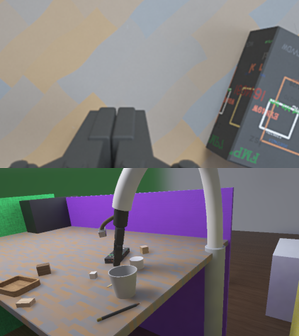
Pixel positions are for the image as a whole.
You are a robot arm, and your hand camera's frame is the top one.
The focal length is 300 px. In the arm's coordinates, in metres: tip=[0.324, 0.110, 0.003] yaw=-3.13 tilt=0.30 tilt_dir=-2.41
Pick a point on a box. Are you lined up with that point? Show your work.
Box: at (295, 115)
Going straight down, the gripper lands at: (113, 128)
Error right in the picture ≈ 0.085 m
Error up in the picture ≈ 0.006 m
Picture right, in the arm's axes = (cos(yaw), sin(yaw)) = (cos(-3.13), sin(-3.13)) = (-1.000, -0.012)
Picture up, in the arm's axes = (-sin(yaw), cos(yaw)) = (0.012, -1.000)
Move = error right * picture right + error up * picture up = 0.085 * (-1.000, -0.012) + 0.006 * (0.012, -1.000) = (-0.085, -0.007) m
New position = tip + move = (0.324, 0.110) + (-0.085, -0.007) = (0.239, 0.103) m
Length of the move = sqrt((-0.085)^2 + (-0.007)^2) = 0.085 m
Lined up (within 0.02 m)? 0.085 >= 0.02, so no
